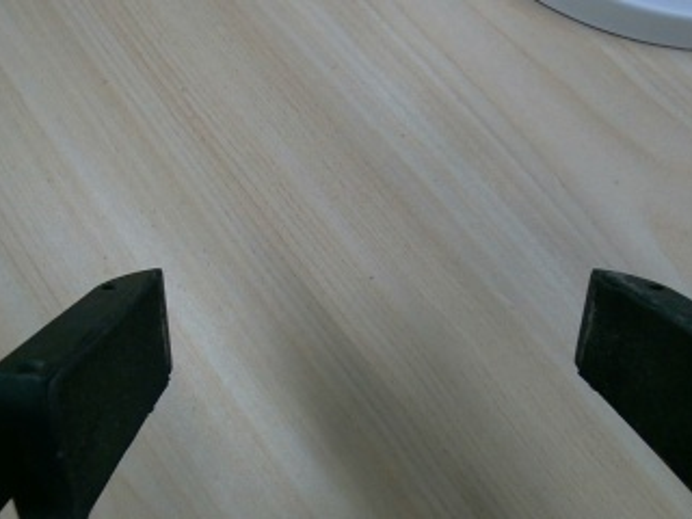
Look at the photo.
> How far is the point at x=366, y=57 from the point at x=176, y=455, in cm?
14.0 centimeters
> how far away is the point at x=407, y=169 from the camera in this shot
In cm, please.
15.0 centimeters
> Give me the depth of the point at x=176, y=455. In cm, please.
13.7 centimeters
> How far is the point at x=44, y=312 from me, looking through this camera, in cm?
14.6 centimeters
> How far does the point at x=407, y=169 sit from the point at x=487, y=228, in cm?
3.1 centimeters
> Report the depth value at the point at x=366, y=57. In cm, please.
15.7 centimeters
